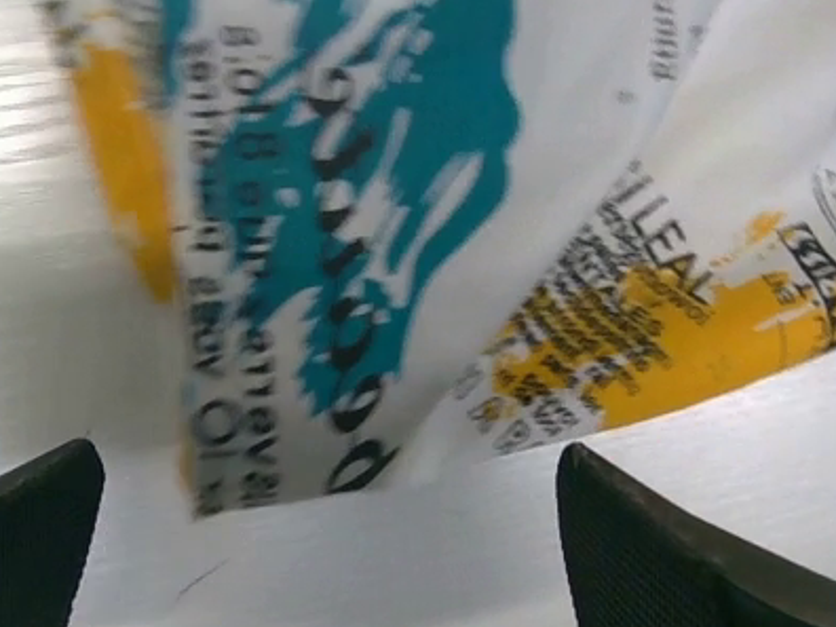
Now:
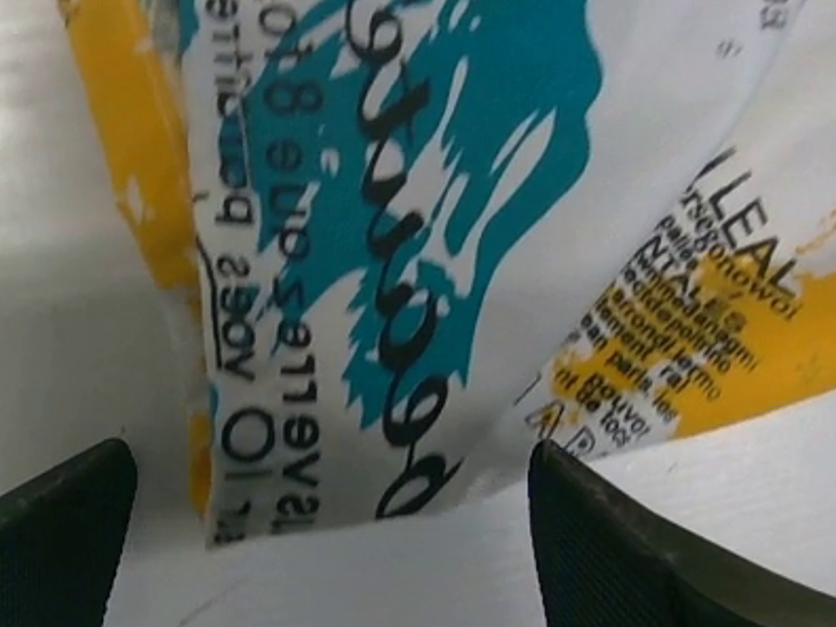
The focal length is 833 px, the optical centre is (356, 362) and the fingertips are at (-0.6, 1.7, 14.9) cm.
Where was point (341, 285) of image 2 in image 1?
[296, 299]
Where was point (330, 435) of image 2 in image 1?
[286, 423]
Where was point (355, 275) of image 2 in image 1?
[310, 291]
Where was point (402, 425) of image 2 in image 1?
[343, 415]
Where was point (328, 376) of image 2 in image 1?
[284, 374]
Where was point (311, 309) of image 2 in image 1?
[271, 319]
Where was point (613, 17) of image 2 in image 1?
[527, 73]
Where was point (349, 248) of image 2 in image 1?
[304, 268]
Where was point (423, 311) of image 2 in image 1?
[365, 320]
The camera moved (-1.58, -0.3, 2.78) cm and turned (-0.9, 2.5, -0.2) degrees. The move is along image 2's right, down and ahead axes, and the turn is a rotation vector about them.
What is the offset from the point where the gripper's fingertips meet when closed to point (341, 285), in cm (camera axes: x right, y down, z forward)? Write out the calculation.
In image 1: (296, 299)
Lens distortion: small
Without the rotation = (296, 299) rotated by (0.9, -2.5, 0.2) degrees = (259, 285)
Disparity in x = 259 - 341 = -82 px
Pixels from centre = 259 - 356 = -97 px
Depth = (focal length × move right - pixels from centre × move ahead) / disparity = (833 × (-1.58) - (-97) × 2.78) / (-82) = (-1316.14 - (-269.66)) / (-82) = -1046.48 / (-82) = 12.8 cm
Right of the camera = (x - centre x) × depth / focal length = (341 - 356) × 12.8 / 833 = -0.2 cm
Down from the camera = (y - centre y) × depth / focal length = (285 - 362) × 12.8 / 833 = -1.2 cm
From the fingertips = (right, down, depth) - fingertips = (-0.2, -1.2, 12.8) - (-0.6, 1.7, 14.9) = (0.4, -2.9, -2.1) cm
Between the fingers? no
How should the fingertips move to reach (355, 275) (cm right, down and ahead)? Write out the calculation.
In image 1: (310, 291)
Lens distortion: small
Without the rotation = (310, 291) rotated by (0.9, -2.5, 0.2) degrees = (274, 277)
Disparity in x = 274 - 355 = -81 px
Pixels from centre = 274 - 356 = -82 px
Depth = (focal length × move right - pixels from centre × move ahead) / disparity = (833 × (-1.58) - (-82) × 2.78) / (-81) = (-1316.14 - (-227.96)) / (-81) = -1088.18 / (-81) = 13.4 cm
Right of the camera = (x - centre x) × depth / focal length = (355 - 356) × 13.4 / 833 = 0.0 cm
Down from the camera = (y - centre y) × depth / focal length = (275 - 362) × 13.4 / 833 = -1.4 cm
From the fingertips = (right, down, depth) - fingertips = (0.0, -1.4, 13.4) - (-0.6, 1.7, 14.9) = (0.6, -3.1, -1.5) cm
Between the fingers? no
